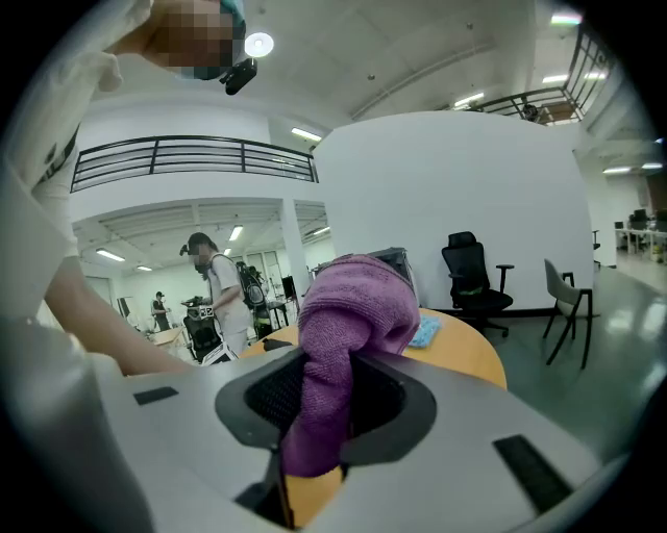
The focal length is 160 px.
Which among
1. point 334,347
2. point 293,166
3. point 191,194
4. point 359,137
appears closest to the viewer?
point 334,347

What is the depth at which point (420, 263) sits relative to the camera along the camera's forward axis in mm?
2012

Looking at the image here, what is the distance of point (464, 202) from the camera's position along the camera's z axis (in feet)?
4.831

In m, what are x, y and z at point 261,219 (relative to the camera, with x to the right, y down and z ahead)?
(-1.664, -1.191, 3.539)

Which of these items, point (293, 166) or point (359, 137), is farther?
point (293, 166)

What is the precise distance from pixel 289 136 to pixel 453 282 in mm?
5810

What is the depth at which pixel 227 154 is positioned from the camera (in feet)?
6.826

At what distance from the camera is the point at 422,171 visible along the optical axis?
1716mm

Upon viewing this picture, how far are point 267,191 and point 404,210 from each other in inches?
86.92

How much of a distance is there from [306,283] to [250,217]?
2.093 meters

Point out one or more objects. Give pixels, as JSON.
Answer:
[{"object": "cloth", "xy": [350, 312]}]

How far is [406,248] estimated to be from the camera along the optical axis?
82.99 inches

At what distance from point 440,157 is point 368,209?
4.221ft

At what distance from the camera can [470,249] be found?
1.453 metres

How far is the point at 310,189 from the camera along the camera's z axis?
296.7cm

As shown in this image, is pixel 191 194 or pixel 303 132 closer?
pixel 191 194

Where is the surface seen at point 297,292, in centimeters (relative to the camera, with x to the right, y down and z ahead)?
(-57.6, 42.6, 275.1)

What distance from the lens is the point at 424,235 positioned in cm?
190.1
